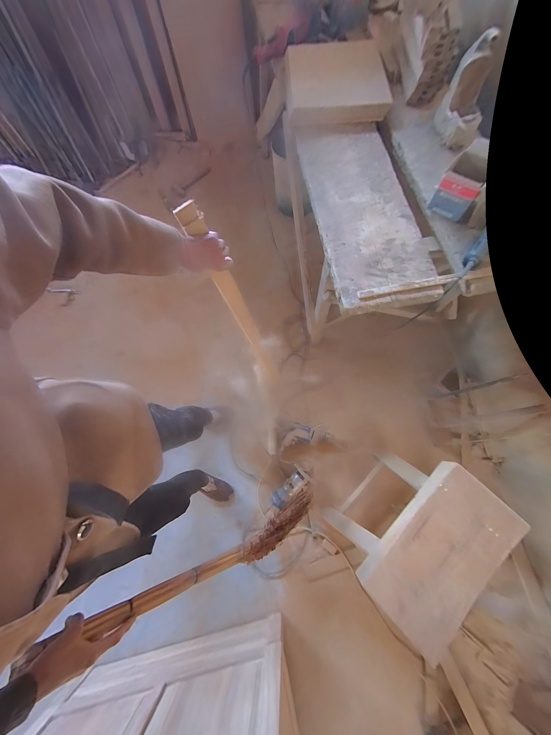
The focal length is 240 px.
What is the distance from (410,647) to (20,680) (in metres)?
1.271

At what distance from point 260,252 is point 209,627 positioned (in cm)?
194.5

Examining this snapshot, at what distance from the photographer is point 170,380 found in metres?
1.495

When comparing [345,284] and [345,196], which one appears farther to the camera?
[345,196]

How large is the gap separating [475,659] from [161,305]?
2261 millimetres

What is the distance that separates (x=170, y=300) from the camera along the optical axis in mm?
1555

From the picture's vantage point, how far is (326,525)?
3.497 feet

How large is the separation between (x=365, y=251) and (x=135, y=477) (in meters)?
0.822

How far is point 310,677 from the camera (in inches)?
41.33

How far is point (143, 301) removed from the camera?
1.551 m

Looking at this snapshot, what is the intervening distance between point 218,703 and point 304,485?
26.04 inches

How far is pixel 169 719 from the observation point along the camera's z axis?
27.44 inches

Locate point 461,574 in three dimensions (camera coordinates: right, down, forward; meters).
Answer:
(0.505, 0.560, 0.645)

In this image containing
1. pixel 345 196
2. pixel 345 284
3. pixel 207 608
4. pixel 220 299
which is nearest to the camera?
pixel 345 284

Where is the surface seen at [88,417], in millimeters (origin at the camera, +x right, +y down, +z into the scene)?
(-272, 73, 346)

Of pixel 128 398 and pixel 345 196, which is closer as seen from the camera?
pixel 128 398

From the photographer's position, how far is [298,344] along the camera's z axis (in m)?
1.421

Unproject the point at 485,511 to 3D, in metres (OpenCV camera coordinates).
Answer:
(0.604, 0.415, 0.685)

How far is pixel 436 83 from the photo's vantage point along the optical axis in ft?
2.875

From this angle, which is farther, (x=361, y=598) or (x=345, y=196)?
(x=361, y=598)

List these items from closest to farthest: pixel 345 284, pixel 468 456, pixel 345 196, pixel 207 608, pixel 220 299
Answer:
pixel 345 284, pixel 345 196, pixel 207 608, pixel 468 456, pixel 220 299

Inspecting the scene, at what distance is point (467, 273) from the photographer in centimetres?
68.5

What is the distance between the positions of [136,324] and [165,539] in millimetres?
1189
